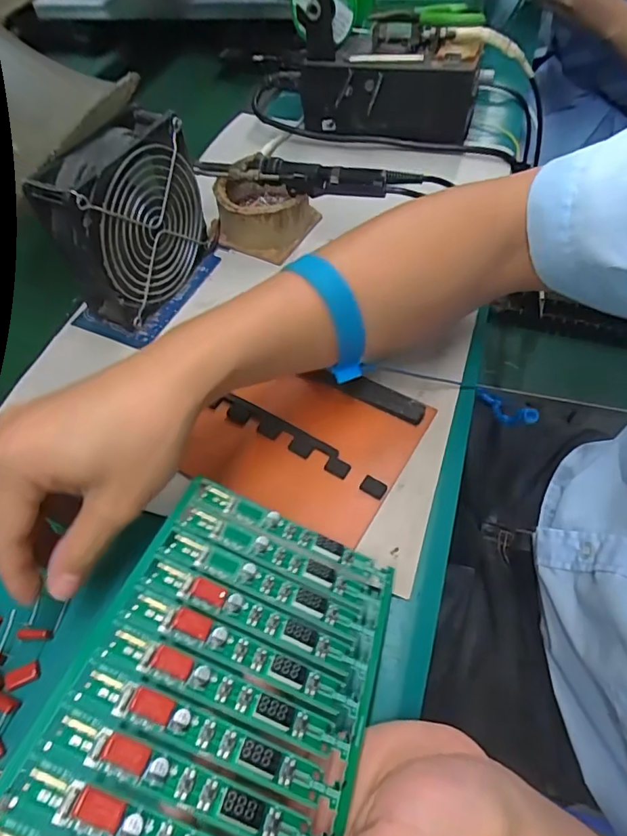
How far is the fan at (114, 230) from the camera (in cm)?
37.9
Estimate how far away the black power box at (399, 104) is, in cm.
51.4
